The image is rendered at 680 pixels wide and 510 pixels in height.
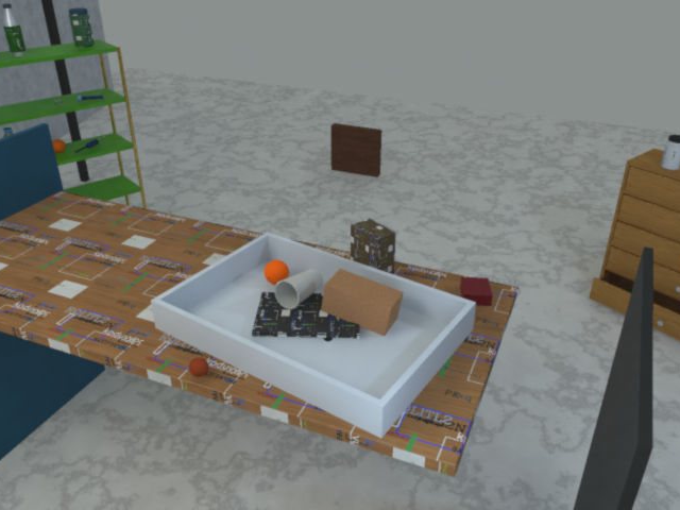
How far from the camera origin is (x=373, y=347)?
4.515 ft

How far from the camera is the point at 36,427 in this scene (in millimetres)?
2224

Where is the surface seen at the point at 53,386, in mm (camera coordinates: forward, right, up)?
(2261, -1018, -467)

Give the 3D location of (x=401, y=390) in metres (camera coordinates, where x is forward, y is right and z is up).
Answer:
(1.165, 0.112, -0.249)

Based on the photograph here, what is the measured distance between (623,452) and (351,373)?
520mm

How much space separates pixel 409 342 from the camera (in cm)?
139.3

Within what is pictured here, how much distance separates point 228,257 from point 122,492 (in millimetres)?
936

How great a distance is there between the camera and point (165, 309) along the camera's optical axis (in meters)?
1.390

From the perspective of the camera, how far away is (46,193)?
2061mm

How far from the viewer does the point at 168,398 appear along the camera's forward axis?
2.357 metres

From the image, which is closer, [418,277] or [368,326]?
[368,326]

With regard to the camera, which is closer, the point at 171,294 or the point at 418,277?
the point at 171,294

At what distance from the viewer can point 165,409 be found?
2309mm

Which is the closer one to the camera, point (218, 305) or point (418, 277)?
point (218, 305)

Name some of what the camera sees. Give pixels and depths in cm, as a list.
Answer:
- cup (302,286): 146.5 cm
- ball (199,367): 127.6 cm
- box (476,290): 152.3 cm

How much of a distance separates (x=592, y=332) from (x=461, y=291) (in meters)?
1.419

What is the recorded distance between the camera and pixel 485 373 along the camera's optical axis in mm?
1307

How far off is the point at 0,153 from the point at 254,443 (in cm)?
121.4
